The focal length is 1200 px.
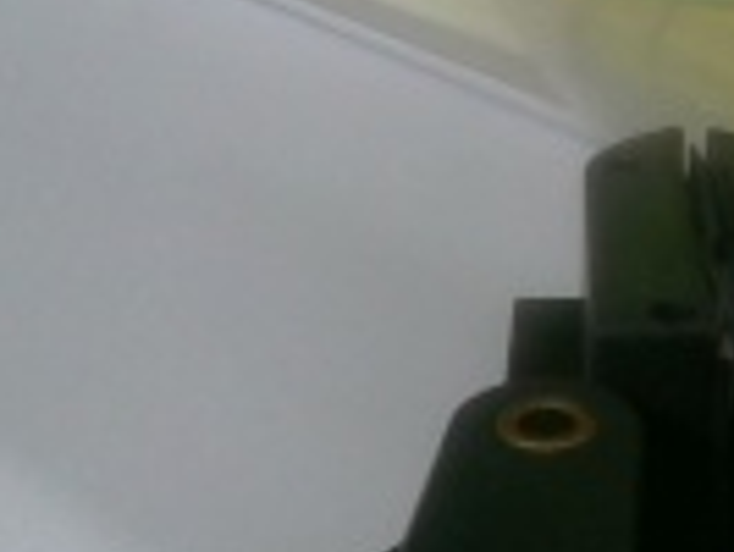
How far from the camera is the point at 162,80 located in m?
0.214

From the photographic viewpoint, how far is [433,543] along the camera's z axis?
0.214 feet

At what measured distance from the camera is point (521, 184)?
178 millimetres

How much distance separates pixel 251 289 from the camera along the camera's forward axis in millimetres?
185

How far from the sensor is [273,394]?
0.174m

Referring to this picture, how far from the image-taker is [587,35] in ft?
0.530

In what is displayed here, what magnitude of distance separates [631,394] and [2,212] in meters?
0.152

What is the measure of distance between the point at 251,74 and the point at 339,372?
6.2 centimetres

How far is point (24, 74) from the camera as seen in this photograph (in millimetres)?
226

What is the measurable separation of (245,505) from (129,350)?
3.3 centimetres

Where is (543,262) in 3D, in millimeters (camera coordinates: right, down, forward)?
(26, -2, 170)

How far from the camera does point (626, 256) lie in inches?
3.42

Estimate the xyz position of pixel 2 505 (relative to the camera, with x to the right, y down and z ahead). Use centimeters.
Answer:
(-4.9, 3.1, 17.9)

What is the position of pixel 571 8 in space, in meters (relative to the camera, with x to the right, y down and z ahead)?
(0.028, -0.037, 0.163)

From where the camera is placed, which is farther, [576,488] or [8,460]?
[8,460]

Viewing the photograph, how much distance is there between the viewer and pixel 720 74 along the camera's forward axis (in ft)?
0.492

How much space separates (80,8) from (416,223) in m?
0.089

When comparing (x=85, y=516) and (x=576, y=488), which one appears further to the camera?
(x=85, y=516)

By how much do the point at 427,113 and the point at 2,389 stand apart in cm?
7.5

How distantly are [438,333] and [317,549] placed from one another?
0.108 feet
